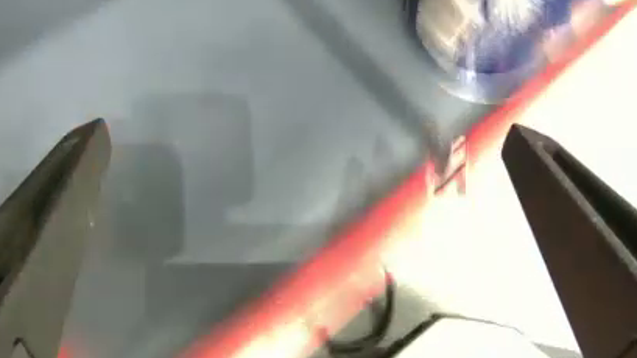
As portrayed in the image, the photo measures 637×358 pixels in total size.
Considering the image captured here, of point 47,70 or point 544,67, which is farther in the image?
point 544,67

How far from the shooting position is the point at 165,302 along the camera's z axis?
185 millimetres

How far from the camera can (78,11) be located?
217 mm

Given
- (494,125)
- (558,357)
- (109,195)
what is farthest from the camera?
(558,357)

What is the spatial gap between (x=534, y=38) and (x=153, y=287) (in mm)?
166

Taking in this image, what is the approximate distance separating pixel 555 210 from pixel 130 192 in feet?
0.490

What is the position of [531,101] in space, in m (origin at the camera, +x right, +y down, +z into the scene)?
(0.095, -0.035, 0.240)

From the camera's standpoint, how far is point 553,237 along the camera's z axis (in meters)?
0.110

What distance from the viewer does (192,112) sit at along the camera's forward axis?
0.210 meters

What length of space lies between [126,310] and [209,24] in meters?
0.126

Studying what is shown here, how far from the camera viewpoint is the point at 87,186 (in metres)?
0.106

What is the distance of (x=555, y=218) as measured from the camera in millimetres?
109

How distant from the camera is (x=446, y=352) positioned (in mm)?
903

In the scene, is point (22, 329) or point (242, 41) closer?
point (22, 329)

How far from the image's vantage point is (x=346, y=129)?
217 mm

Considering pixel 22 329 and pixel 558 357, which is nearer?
pixel 22 329

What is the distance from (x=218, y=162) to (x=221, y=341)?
0.226ft

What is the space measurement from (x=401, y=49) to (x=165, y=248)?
133mm

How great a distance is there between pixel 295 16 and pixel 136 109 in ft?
0.273

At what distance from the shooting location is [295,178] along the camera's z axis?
20.7 cm

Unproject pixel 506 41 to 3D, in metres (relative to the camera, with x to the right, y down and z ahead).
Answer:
(0.068, -0.051, 0.193)

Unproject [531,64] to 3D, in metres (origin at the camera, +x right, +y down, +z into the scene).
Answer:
(0.091, -0.049, 0.228)

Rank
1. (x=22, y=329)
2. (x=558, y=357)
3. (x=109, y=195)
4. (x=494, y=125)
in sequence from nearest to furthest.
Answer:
(x=22, y=329)
(x=109, y=195)
(x=494, y=125)
(x=558, y=357)
